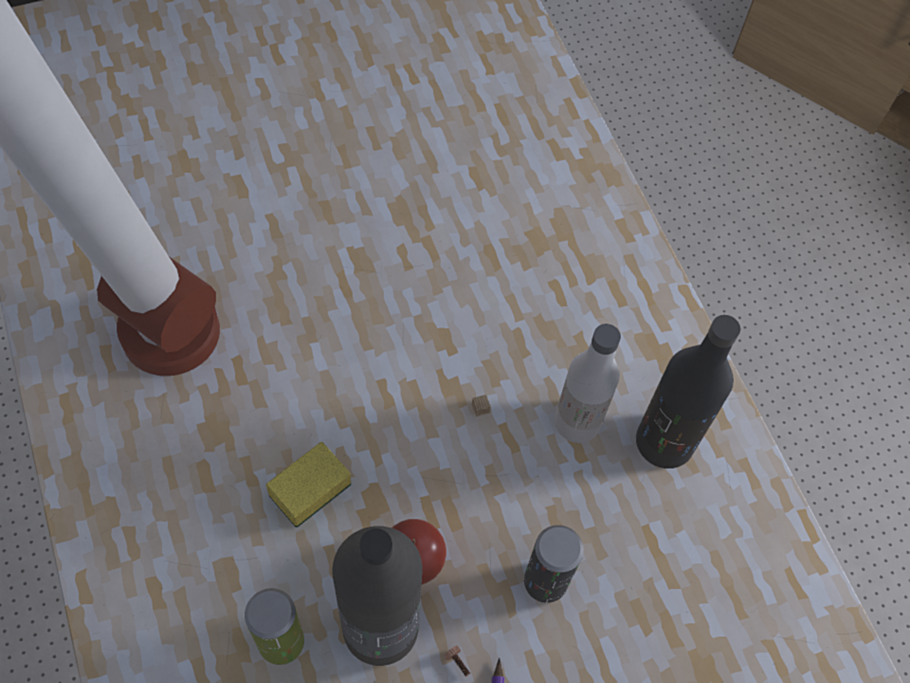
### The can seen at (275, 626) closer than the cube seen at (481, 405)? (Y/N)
Y

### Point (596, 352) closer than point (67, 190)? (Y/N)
N

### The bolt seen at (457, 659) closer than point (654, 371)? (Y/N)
Y

